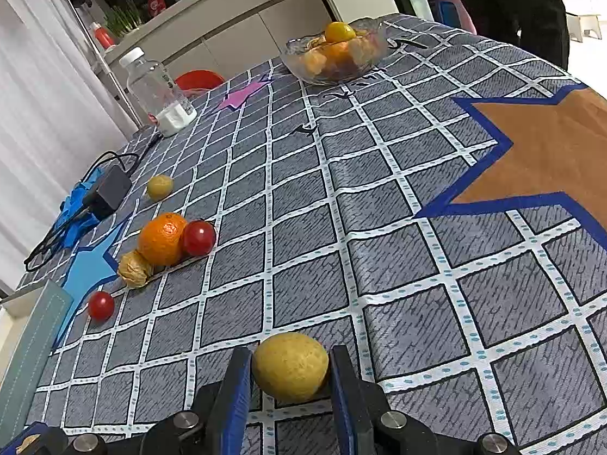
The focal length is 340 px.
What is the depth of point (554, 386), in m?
0.082
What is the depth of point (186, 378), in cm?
15.6
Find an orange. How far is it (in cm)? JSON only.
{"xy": [158, 245], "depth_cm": 21.4}
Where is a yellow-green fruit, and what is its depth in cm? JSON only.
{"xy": [288, 365], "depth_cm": 10.5}
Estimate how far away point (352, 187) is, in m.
0.191
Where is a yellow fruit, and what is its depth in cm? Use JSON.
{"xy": [340, 32], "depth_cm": 30.5}
